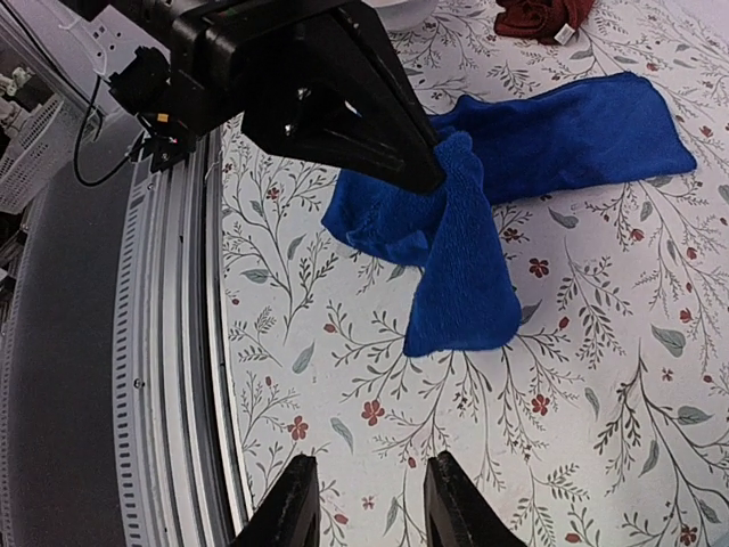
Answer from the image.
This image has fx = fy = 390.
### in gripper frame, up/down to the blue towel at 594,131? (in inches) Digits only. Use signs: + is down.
-3.0

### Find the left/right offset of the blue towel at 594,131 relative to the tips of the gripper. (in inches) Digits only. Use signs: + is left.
-8.4

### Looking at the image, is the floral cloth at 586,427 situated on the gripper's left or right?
right

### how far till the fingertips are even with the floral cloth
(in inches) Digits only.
3.7

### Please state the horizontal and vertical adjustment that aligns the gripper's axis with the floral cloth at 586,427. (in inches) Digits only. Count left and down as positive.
[-6.0, 4.2]

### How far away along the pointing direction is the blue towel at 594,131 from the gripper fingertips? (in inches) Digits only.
10.5

